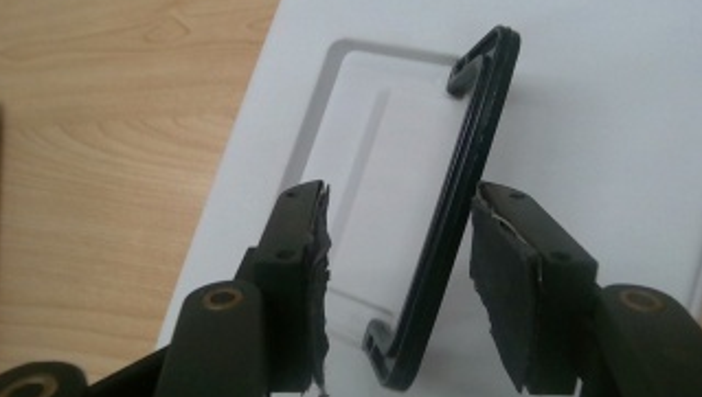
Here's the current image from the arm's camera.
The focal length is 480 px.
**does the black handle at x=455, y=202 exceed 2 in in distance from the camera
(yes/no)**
yes

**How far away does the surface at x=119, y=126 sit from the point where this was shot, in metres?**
0.264 m

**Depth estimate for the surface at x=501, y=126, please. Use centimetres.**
16.9 cm

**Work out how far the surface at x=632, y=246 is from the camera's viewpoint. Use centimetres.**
15.2 cm

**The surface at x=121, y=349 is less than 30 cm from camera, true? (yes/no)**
yes

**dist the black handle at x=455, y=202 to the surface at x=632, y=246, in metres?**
0.082 m

